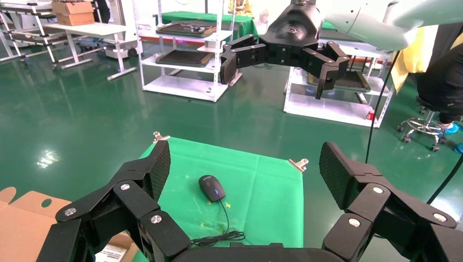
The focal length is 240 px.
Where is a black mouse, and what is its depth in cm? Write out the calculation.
Pixel: (209, 184)
Endpoints: (204, 192), (219, 183)
Size in the image = sqrt((219 - 204)^2 + (192 - 183)^2) = 17 px
Real size ≈ 5.2 cm
Depth = focal length * real size / size in the image = 240 * 5.2 / 17 = 73.4 cm
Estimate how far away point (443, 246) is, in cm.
7.7
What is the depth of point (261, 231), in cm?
63.0
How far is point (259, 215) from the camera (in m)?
0.673
